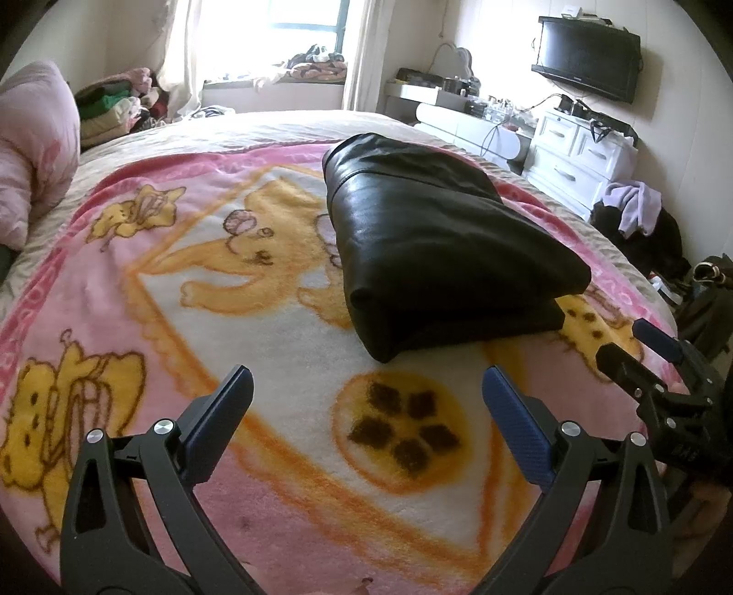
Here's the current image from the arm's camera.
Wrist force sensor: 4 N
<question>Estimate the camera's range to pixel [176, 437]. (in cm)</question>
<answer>6.0</answer>
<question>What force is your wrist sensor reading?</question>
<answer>My wrist force sensor reads 4 N.</answer>
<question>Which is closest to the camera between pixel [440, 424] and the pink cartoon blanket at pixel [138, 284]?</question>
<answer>pixel [440, 424]</answer>
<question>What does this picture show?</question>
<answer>It shows a folded black leather-like item on a bed with a colorful cartoon blanket, with gripper fingers in the foreground of a cluttered bedroom.</answer>
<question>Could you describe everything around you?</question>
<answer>I'm in a bedroom, looking across a bed covered with a pink and yellow blanket that has cartoon animals on it, with a folded black leather-like item lying on top. Behind the bed are a bright window with light curtains, piles of clothes and fabric, and white furniture with drawers below a wall-mounted screen. Dark gripper fingers with blue pads reach in from the edges of the view.</answer>
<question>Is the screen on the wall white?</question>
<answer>No, it's black.</answer>
